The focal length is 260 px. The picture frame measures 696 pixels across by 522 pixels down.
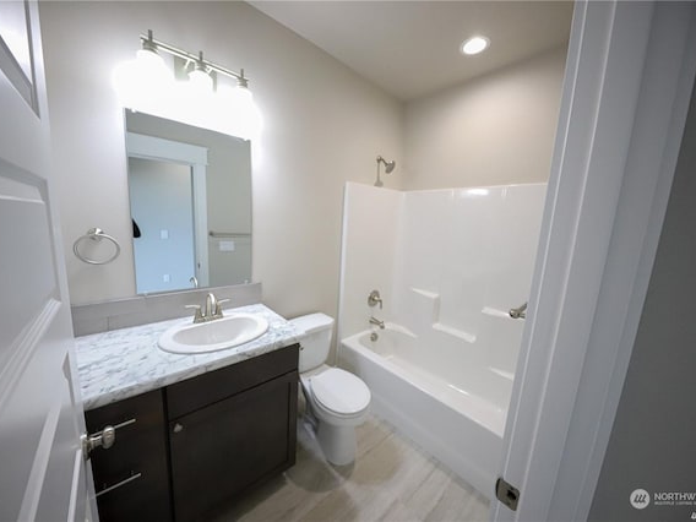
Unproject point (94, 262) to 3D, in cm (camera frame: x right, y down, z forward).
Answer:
(-112, 1, 109)

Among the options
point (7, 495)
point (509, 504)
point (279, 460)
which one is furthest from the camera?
point (279, 460)

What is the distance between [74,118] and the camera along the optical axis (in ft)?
3.32

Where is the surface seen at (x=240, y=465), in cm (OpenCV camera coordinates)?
(-50, 93, 117)

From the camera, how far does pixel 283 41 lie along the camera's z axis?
1.60 metres

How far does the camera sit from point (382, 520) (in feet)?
4.21

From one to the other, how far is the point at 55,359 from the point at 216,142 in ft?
4.22

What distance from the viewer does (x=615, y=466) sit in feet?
1.54

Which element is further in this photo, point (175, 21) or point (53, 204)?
point (175, 21)

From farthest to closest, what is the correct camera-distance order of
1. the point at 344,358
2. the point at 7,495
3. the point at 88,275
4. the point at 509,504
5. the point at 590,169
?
the point at 344,358 > the point at 88,275 > the point at 509,504 > the point at 590,169 > the point at 7,495

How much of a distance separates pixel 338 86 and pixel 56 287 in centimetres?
202

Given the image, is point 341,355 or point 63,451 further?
point 341,355

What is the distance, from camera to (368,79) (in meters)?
2.10

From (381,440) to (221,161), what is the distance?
6.59ft

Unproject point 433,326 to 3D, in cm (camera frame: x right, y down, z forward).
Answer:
(70, 55, 227)

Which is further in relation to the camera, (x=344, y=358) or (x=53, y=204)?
(x=344, y=358)

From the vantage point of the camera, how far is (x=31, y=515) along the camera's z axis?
0.30 metres

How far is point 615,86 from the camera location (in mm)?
361

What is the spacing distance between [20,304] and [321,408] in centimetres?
143

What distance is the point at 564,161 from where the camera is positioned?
41cm

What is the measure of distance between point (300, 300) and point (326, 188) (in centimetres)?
86

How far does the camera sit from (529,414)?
18.7 inches

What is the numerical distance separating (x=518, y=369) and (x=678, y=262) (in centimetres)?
27
